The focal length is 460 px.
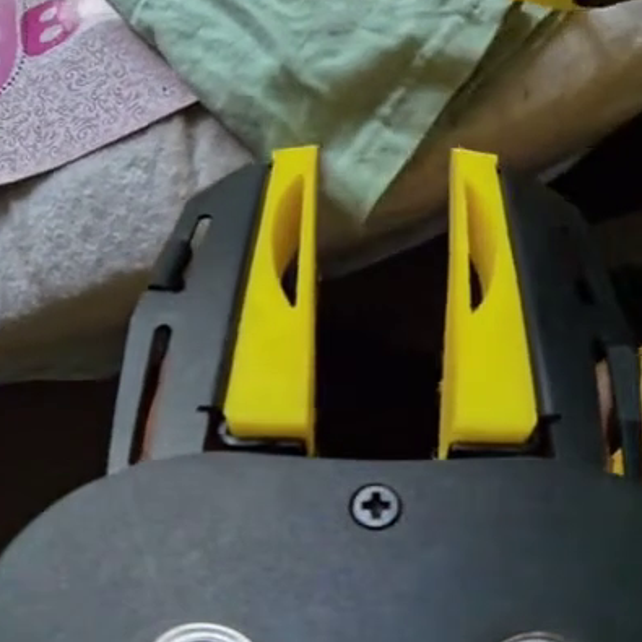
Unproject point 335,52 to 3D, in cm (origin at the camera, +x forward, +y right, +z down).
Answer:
(18.2, 0.5, -12.0)

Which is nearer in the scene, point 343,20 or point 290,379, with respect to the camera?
point 290,379

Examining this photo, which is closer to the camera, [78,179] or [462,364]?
[462,364]

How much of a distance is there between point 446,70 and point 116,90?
17.1 cm

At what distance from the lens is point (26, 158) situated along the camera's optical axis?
8.22 inches

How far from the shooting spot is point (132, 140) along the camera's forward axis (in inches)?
8.09

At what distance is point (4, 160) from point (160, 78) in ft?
0.33

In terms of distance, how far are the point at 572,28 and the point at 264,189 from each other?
209mm

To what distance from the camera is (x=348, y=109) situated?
18.8 cm

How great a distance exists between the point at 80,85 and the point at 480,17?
21.8 centimetres

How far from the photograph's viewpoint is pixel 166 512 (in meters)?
0.06

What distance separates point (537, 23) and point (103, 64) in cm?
23.9

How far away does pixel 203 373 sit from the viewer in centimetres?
7.7

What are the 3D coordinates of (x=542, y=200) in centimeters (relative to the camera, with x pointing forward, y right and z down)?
(9.3, 5.0, -2.5)

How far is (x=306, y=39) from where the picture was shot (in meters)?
0.18

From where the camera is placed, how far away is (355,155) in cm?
19.3

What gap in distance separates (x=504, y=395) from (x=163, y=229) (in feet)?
0.59

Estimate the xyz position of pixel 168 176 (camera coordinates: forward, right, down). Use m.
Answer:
(0.205, -0.075, -0.065)

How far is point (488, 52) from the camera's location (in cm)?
18.8

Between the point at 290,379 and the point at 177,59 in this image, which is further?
the point at 177,59

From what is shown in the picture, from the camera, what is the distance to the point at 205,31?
0.617 ft
